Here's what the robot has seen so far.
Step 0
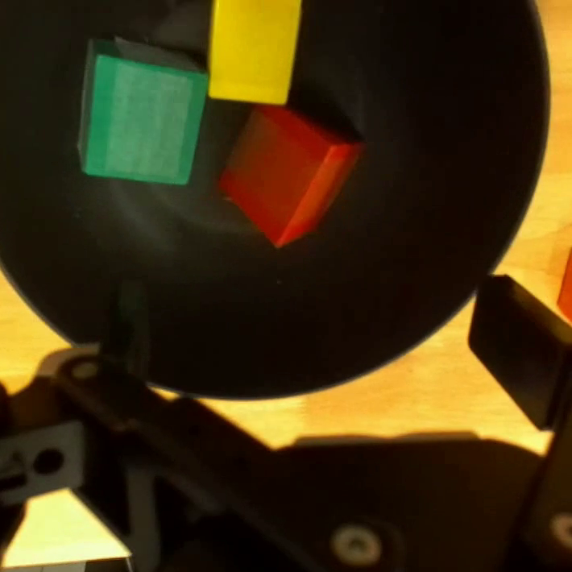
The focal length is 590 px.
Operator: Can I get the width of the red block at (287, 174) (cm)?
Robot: 4.3 centimeters
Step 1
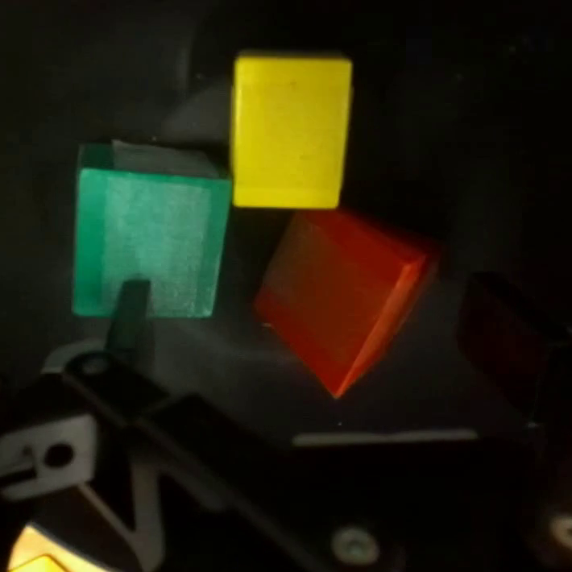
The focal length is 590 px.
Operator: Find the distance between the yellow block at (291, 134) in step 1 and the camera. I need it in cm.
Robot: 14.1 centimeters
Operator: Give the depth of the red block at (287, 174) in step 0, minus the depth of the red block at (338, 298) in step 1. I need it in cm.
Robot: 5.5 centimeters
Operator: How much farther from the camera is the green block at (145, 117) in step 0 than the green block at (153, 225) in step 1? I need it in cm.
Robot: 4.7 centimeters
